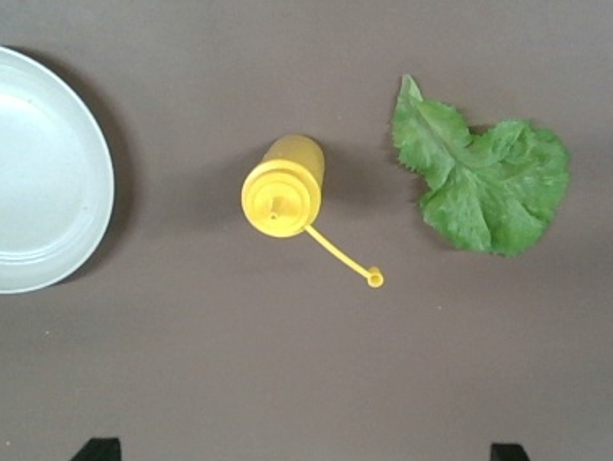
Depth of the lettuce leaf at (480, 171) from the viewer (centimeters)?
The depth is 49.5 cm.
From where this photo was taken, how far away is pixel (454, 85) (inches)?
Depth: 19.2 in.
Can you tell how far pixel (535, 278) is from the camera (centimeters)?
Approximately 52.9 cm.
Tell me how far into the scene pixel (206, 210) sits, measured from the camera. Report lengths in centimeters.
I'd say 52.7 cm.
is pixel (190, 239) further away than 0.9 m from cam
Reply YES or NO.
NO
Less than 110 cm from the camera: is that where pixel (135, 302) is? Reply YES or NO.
YES
